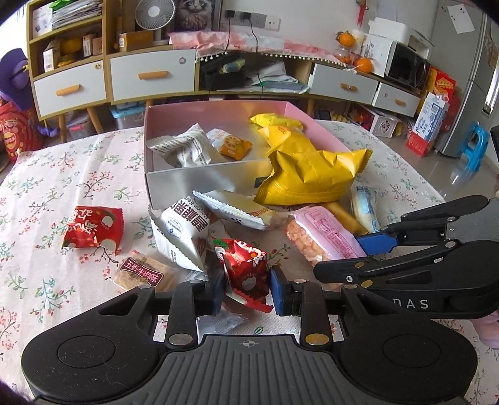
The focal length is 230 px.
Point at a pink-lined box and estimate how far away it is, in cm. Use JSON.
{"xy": [200, 181], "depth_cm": 21.6}
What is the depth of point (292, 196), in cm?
21.7
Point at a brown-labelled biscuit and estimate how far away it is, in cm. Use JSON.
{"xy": [142, 272], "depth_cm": 15.6}
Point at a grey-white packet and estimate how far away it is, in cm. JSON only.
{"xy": [183, 149], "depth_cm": 23.4}
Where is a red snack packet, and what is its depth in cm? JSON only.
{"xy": [246, 271], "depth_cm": 13.6}
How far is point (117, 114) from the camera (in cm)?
86.2
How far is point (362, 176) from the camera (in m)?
0.324
